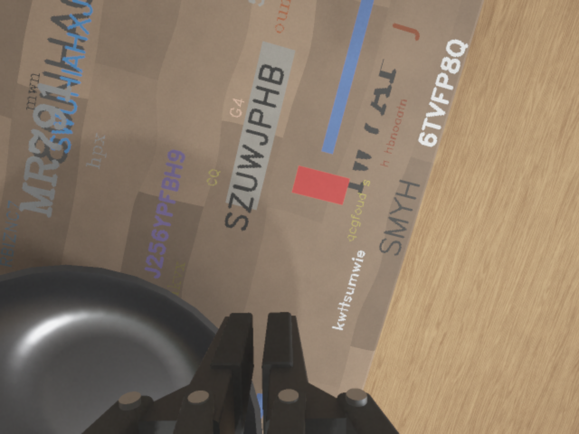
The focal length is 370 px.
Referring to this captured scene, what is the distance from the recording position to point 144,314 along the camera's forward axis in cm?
20.9

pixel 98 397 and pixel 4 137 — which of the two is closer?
pixel 4 137

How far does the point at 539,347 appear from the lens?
1112mm

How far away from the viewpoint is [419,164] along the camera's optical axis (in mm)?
213

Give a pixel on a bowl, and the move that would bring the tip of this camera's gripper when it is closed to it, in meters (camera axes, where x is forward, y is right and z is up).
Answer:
(93, 346), offset (0.078, -0.102, -0.029)

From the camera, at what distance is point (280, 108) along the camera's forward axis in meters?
0.203

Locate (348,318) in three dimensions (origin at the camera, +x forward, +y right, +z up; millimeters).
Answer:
(226, 36, -62)

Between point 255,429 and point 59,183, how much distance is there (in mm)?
167

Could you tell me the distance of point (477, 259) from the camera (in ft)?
3.457

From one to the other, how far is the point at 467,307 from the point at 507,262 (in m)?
0.170

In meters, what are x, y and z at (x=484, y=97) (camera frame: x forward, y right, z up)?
(0.979, 0.510, 0.314)

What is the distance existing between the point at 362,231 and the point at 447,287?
95.7cm

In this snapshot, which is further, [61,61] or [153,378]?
[153,378]

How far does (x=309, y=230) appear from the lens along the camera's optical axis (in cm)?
21.5

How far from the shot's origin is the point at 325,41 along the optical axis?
199 millimetres

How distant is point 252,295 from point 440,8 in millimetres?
189

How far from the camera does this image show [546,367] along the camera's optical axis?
112.4 centimetres

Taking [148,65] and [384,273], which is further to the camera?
[384,273]
